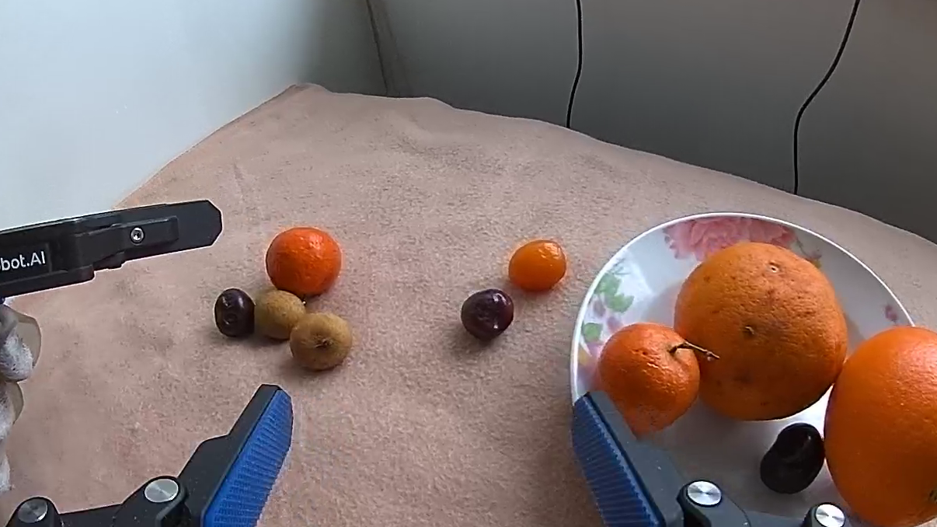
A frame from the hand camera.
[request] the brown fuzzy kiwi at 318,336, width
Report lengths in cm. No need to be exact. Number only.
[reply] 3
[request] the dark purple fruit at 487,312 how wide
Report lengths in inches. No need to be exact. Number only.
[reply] 1
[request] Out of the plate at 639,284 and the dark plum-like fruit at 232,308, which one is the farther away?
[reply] dark plum-like fruit
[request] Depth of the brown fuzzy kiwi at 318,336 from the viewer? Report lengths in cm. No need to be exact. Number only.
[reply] 21
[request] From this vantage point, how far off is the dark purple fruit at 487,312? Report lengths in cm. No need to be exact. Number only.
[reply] 21
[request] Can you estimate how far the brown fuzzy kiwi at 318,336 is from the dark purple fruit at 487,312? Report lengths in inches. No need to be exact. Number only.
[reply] 3
